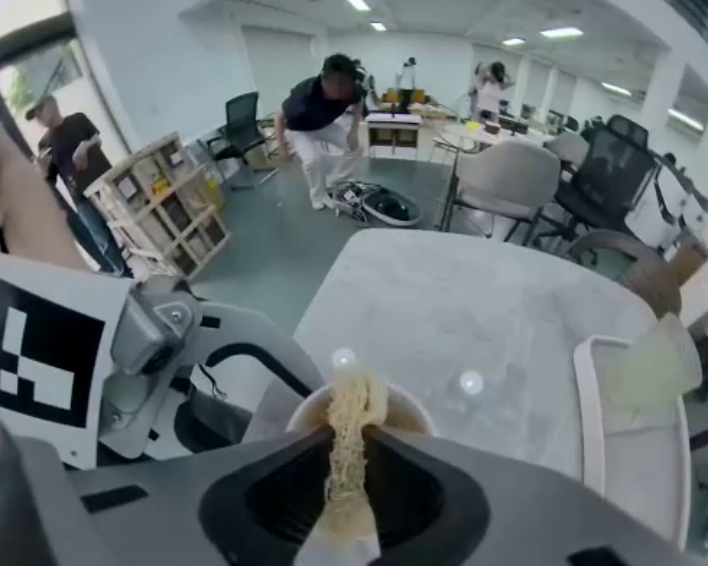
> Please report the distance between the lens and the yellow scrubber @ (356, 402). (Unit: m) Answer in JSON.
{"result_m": 0.098}
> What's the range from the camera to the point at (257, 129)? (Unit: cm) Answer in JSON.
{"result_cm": 203.7}
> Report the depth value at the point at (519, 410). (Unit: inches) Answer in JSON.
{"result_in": 6.5}
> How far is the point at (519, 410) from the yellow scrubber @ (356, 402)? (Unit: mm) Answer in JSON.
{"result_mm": 189}
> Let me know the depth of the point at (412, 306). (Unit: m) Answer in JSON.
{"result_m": 0.253}
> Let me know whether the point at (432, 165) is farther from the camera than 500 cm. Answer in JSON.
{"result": false}
